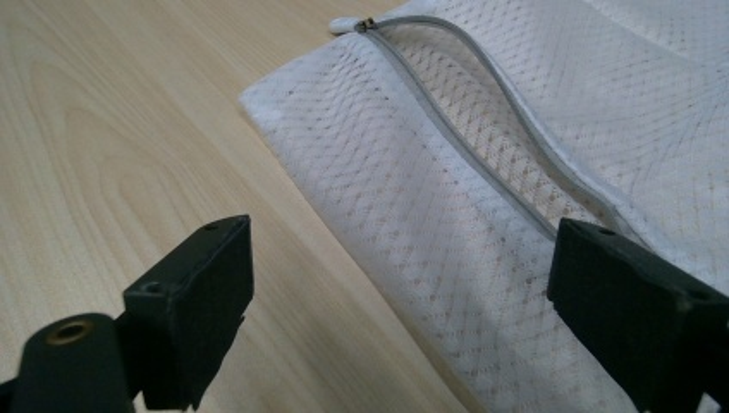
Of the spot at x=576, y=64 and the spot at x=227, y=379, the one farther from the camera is the spot at x=576, y=64.
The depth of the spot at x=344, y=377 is 4.4 in.
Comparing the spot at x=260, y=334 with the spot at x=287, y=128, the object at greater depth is the spot at x=287, y=128.
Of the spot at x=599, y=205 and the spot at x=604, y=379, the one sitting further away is the spot at x=599, y=205.
